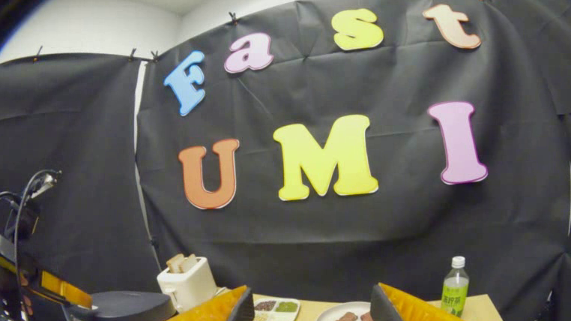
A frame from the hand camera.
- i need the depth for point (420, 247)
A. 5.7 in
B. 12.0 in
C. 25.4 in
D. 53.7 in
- C
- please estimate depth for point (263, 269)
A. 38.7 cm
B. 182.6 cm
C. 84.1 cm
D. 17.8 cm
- C
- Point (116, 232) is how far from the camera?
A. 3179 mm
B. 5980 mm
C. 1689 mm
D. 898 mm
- D
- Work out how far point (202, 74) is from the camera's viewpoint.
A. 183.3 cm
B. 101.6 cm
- B
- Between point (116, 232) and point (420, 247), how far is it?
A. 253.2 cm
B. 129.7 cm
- B
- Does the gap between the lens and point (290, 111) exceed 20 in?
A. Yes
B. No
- A
